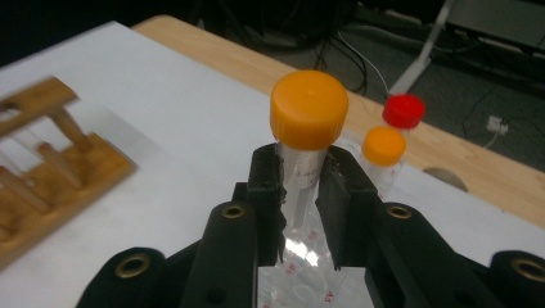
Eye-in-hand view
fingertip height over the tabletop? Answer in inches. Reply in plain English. The tips are 5.4 inches up.
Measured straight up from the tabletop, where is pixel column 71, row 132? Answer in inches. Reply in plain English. It's 1.7 inches up.
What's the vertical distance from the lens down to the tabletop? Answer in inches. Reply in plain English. It's 9.0 inches up.
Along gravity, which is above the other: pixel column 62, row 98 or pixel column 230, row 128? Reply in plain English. It's pixel column 62, row 98.
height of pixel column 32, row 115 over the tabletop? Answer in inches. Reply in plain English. Its height is 3.2 inches.
